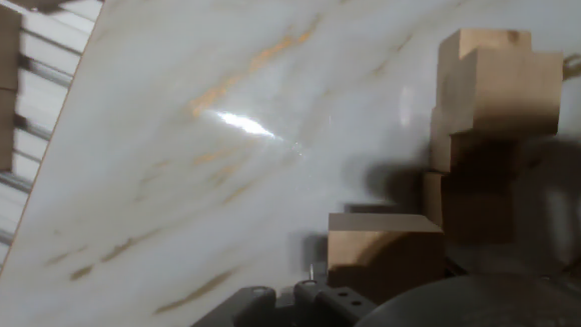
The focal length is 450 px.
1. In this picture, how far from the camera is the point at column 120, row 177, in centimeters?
36.2 cm.
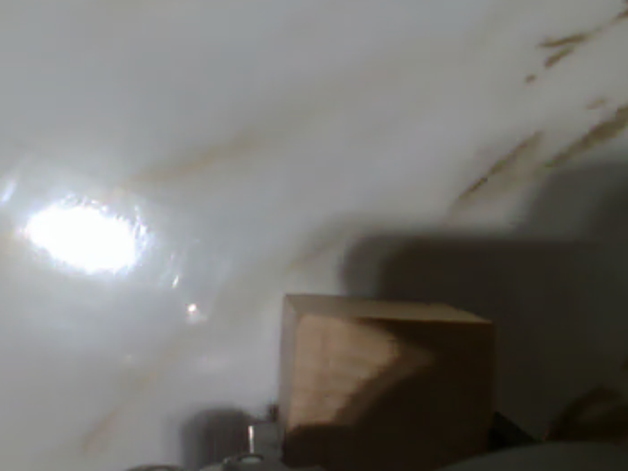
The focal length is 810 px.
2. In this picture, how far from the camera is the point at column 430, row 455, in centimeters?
17.0 cm.
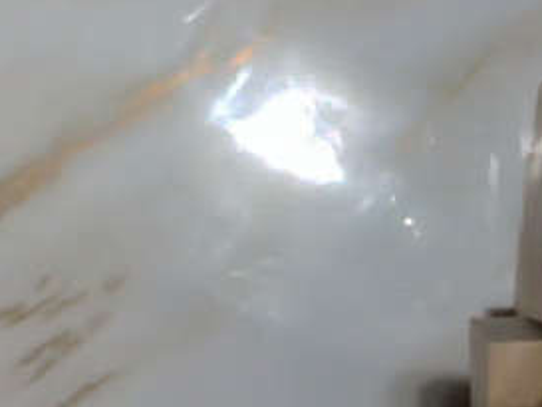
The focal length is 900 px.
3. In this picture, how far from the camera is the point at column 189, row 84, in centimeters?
32.6 cm.
